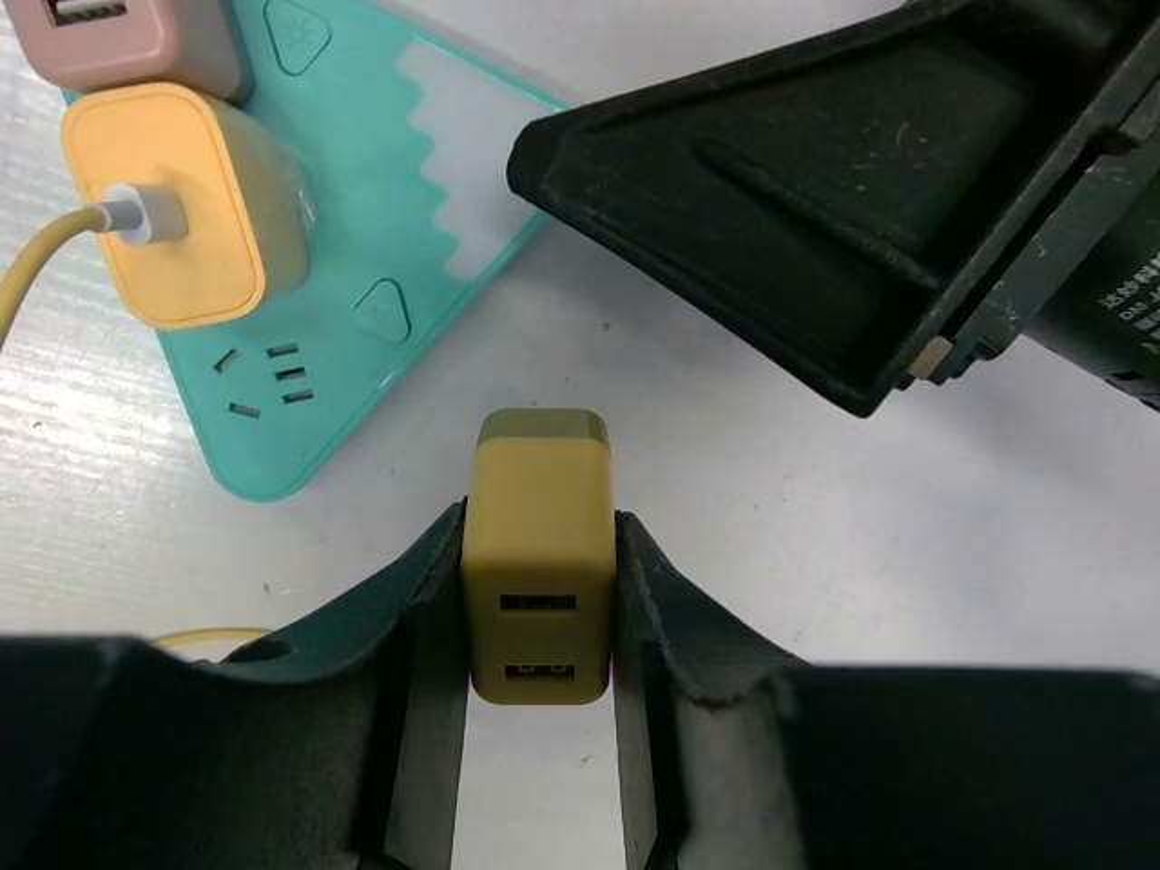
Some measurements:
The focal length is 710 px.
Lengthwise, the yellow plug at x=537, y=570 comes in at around 55 mm.
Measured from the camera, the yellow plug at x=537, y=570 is 115 mm away.
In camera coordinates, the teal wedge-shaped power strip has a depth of 170 mm.
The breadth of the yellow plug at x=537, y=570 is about 25 mm.
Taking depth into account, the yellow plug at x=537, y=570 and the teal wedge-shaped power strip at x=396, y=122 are 118 mm apart.
